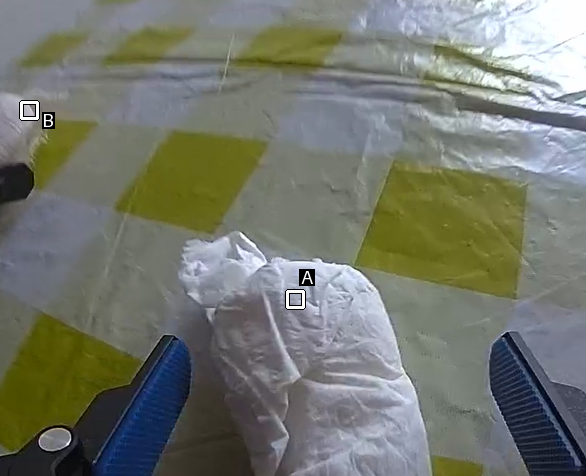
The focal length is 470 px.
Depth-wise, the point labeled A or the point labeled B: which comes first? the point labeled A
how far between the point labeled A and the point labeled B 20.8 cm
